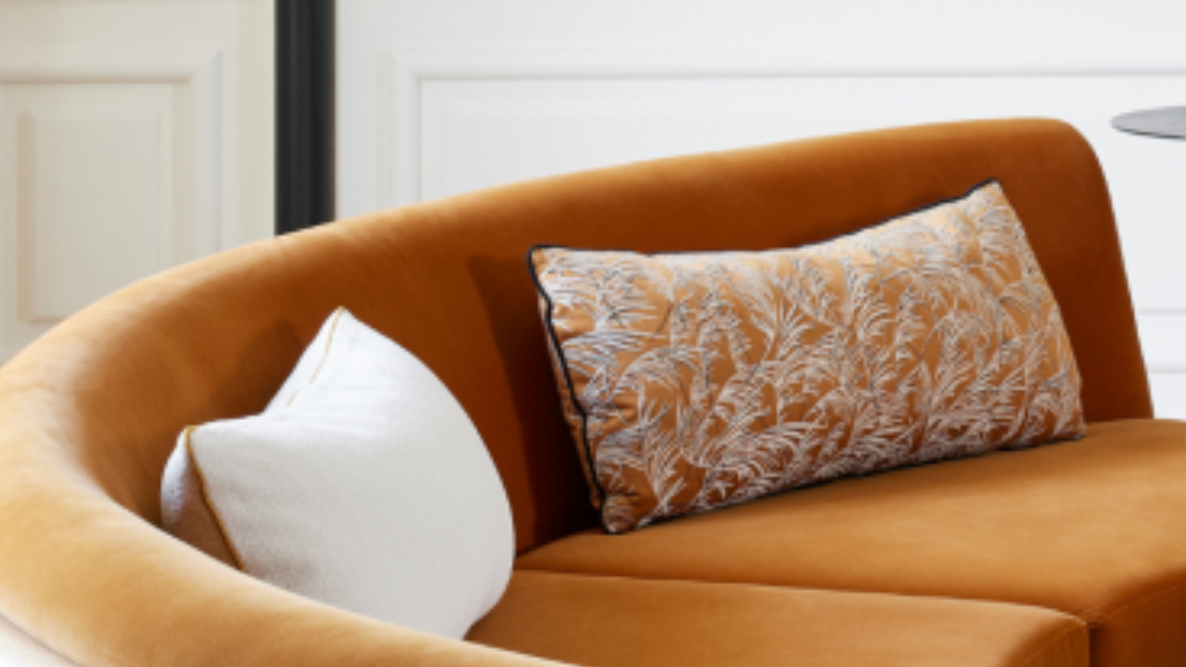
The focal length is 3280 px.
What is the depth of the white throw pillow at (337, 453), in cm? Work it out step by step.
Edge pixels: (184, 432), (488, 614)
True size ≈ 29.6 cm
Size in pixels = √((488 − 184)² + (614 − 432)²) = 354 px
Distance = focal length × true size ÷ size in pixels = 3280 × 29.6 ÷ 354 = 274.3 cm
